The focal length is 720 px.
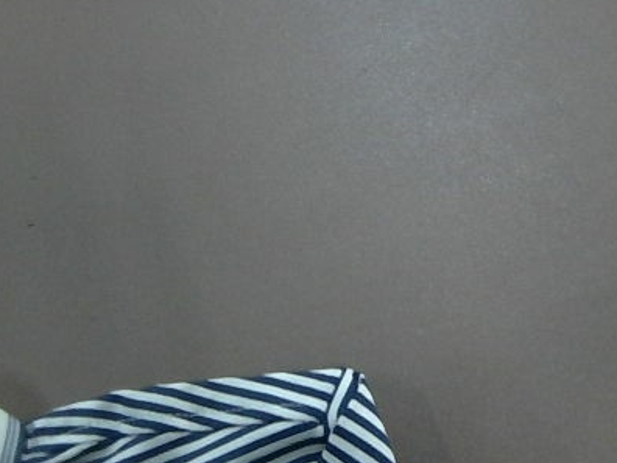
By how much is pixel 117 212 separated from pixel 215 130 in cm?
5.2

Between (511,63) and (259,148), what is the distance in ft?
0.367

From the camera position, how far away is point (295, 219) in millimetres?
286

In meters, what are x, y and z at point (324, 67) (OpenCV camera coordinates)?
(0.007, -0.071, 0.308)

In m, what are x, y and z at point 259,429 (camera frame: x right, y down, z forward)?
(-0.016, 0.067, 0.251)

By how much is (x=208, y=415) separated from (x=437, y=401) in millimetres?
81

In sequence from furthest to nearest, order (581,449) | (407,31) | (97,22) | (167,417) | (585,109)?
(97,22)
(407,31)
(585,109)
(167,417)
(581,449)

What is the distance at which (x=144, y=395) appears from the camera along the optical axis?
10.43 inches

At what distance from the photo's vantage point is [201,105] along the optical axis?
0.311 meters

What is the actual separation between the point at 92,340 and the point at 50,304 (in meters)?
0.024

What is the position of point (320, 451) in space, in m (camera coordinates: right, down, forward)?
(0.004, 0.074, 0.246)

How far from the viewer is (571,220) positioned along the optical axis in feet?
0.878

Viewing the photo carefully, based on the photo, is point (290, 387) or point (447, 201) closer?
point (290, 387)

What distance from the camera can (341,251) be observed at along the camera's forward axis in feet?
0.913

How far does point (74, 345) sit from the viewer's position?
0.931 feet

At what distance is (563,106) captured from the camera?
11.19 inches

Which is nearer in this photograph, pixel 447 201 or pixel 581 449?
pixel 581 449

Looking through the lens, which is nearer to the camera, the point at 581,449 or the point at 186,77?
the point at 581,449

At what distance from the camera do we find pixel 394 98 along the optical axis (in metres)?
0.297

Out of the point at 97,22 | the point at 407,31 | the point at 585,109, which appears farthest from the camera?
the point at 97,22

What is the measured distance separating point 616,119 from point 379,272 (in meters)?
0.114

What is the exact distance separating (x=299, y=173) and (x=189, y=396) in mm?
95

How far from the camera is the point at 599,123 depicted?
279 millimetres
